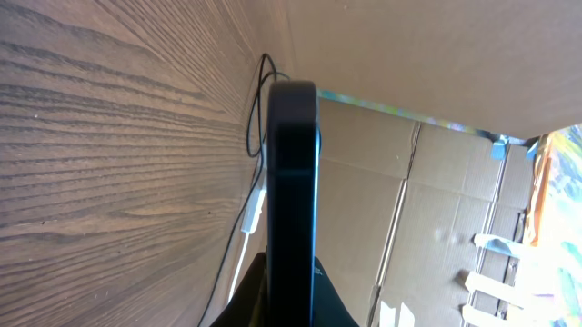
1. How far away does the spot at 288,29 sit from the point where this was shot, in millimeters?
633 millimeters
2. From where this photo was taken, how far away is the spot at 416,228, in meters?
1.028 meters
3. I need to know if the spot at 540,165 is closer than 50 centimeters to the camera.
No
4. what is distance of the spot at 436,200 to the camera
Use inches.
40.4 inches
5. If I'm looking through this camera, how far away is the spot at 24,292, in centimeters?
15.9 centimeters
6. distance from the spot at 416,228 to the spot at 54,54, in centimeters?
107.9 centimeters
